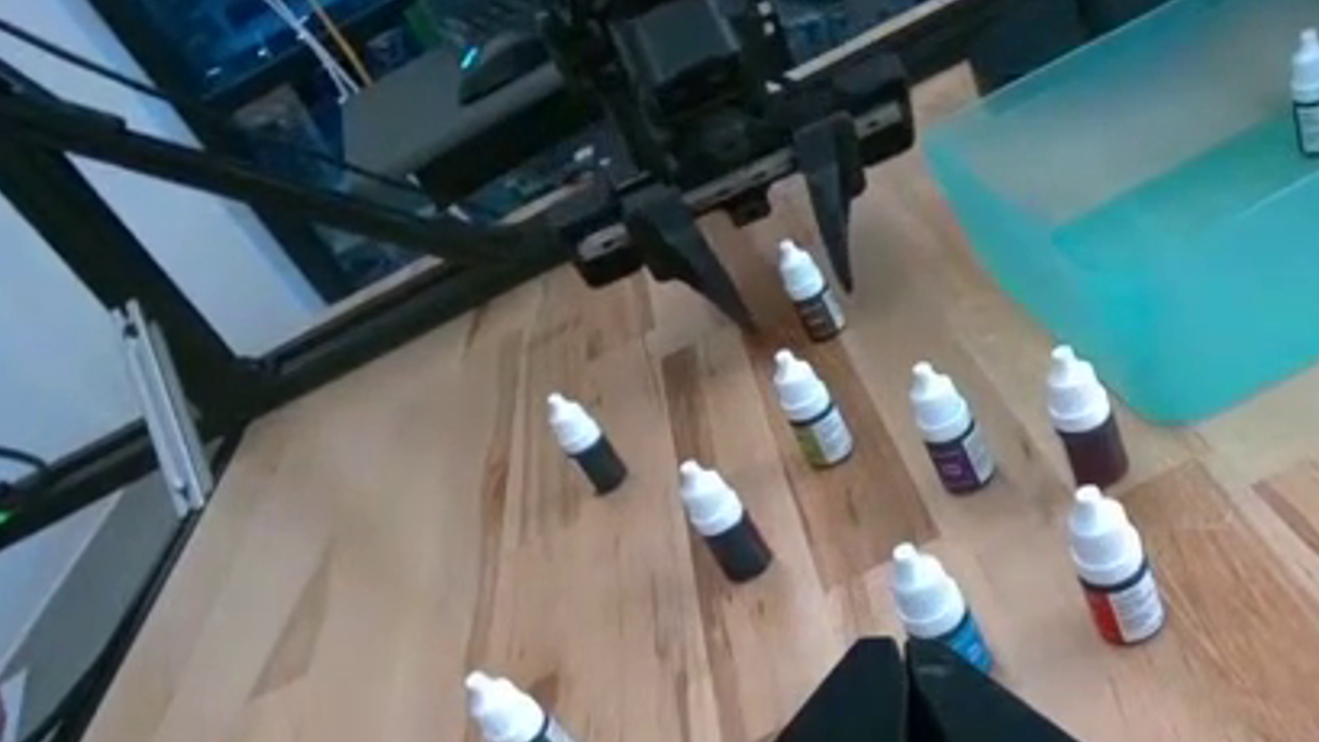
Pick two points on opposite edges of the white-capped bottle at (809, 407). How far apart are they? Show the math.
Real size ≈ 4.9 cm
Edge pixels: (780, 350), (837, 463)
Size in pixels = √((837 - 780)² + (463 - 350)²) = 127 px
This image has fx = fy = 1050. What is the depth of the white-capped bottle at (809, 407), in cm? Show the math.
Distance = focal length · real size / size in pixels = 1050 · 4.9 / 127 = 40.5 cm
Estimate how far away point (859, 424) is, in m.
0.425
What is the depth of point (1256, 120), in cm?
47.1
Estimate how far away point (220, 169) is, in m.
0.676
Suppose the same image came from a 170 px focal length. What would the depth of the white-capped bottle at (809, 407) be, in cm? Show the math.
Distance = focal length · real size / size in pixels = 170 · 4.9 / 127 = 6.6 cm
